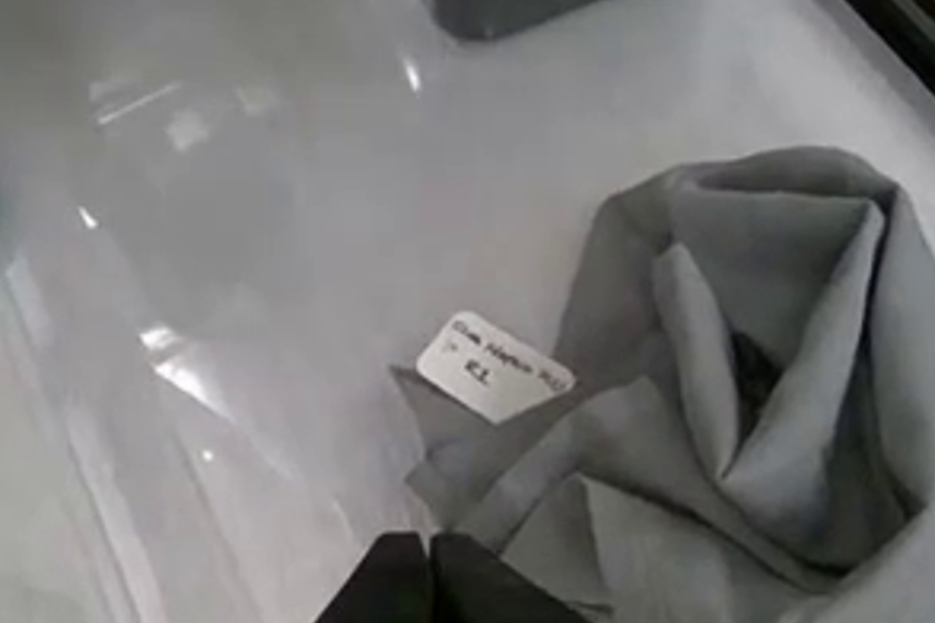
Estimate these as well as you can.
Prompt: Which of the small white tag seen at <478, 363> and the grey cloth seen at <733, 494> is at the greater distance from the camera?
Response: Between the small white tag seen at <478, 363> and the grey cloth seen at <733, 494>, the greater distance from the camera belongs to the small white tag.

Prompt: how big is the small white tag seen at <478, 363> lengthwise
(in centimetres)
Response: Tip to tip, the small white tag seen at <478, 363> measures about 4.4 centimetres.

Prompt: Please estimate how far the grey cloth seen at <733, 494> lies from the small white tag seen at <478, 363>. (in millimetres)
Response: distance from the grey cloth seen at <733, 494> to the small white tag seen at <478, 363> is roughly 114 millimetres

